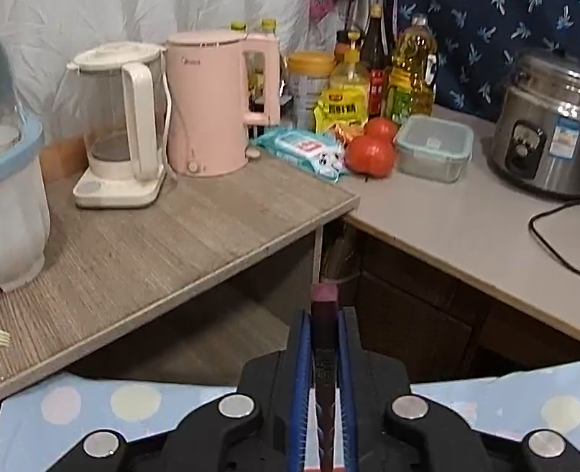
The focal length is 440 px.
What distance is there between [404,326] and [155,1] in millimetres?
813

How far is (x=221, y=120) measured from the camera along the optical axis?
27.50 inches

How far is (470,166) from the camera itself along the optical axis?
866 mm

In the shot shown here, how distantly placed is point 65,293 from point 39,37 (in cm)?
41.5

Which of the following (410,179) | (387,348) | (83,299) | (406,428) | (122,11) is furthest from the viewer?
(387,348)

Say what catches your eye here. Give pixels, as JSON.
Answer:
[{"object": "dark red chopstick", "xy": [325, 386]}]

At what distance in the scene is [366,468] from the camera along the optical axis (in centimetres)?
6.7

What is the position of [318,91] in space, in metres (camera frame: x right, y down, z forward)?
(0.057, -0.297, 0.881)

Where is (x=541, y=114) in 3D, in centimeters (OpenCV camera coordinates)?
(44.9, -21.4, 67.9)

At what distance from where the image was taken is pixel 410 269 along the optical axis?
32.26 inches

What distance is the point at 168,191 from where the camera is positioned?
0.691 m

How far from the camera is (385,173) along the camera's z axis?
0.801 meters

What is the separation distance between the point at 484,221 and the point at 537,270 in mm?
137

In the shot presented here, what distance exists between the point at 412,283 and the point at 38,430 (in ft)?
2.248

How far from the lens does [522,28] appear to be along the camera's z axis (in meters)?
0.888

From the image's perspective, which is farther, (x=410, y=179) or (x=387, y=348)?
(x=387, y=348)

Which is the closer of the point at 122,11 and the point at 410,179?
the point at 122,11

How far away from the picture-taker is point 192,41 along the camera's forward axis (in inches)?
24.70
